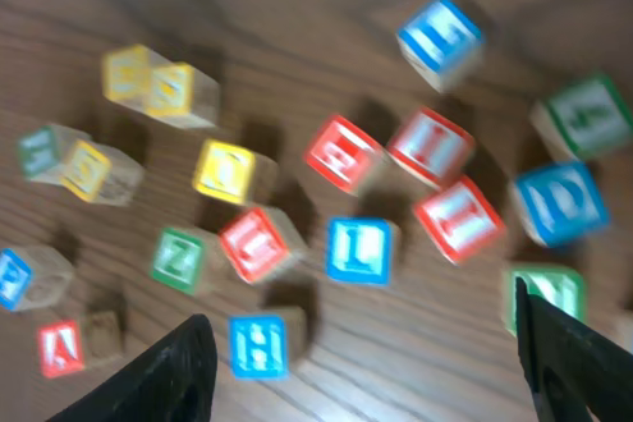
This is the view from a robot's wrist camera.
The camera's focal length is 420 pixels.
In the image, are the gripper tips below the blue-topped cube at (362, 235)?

Yes.

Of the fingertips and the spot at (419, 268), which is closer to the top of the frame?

The spot at (419, 268) is nearer the top of the frame than the fingertips.

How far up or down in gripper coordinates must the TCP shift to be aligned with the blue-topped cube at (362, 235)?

Move the gripper 3.5 cm down.

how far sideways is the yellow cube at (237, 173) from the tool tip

About 6.5 cm to the left, I think.

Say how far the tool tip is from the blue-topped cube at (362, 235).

It measures 11.2 cm.

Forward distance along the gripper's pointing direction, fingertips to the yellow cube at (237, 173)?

Close to 13.9 cm.

